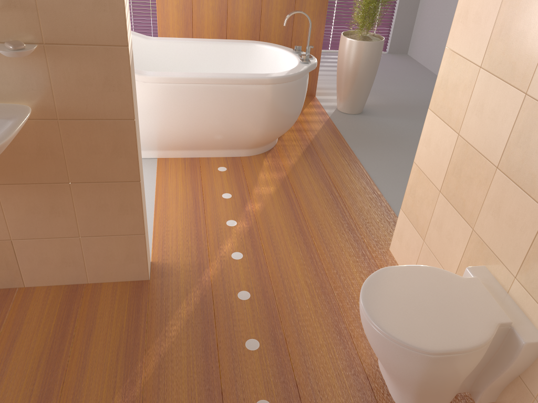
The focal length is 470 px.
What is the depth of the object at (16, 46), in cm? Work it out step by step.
Edges: (4, 45), (25, 45)
Real size ≈ 6.4 cm
Size in pixels = 25 − 4 = 21 px
Depth = focal length × real size / size in pixels = 470 × 6.4 / 21 = 143.2 cm
